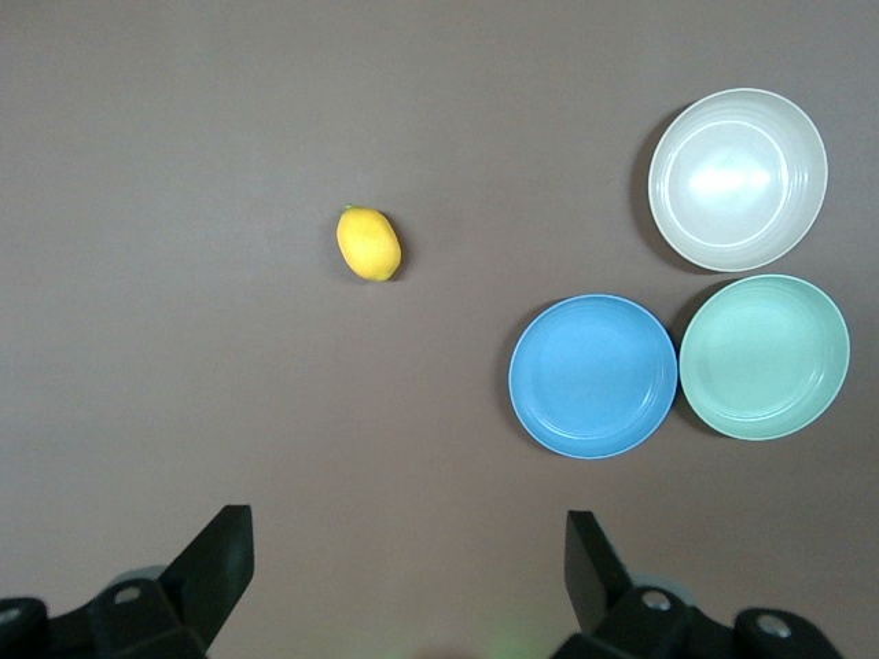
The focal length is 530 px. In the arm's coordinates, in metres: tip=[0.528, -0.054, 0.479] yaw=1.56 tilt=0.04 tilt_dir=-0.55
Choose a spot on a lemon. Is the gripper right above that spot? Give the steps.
Lemon: at (364, 232)
Spot straight below the gripper: (443, 338)
Offset right in the picture ≈ -0.081 m
Offset up in the picture ≈ 0.122 m
Picture right, in the arm's axes = (cos(yaw), sin(yaw)) = (cos(1.56), sin(1.56)) = (0.011, 1.000)
Picture up, in the arm's axes = (-sin(yaw), cos(yaw)) = (-1.000, 0.011)
Move = offset right * picture right + offset up * picture up = -0.081 * (0.011, 1.000) + 0.122 * (-1.000, 0.011) = (-0.123, -0.080) m
Target = tip + move = (0.528, -0.054) + (-0.123, -0.080) = (0.405, -0.134) m
Distance to move = sqrt((-0.123)^2 + (-0.080)^2) = 0.147 m
Lined up (within 0.02 m)? 0.147 >= 0.02, so no
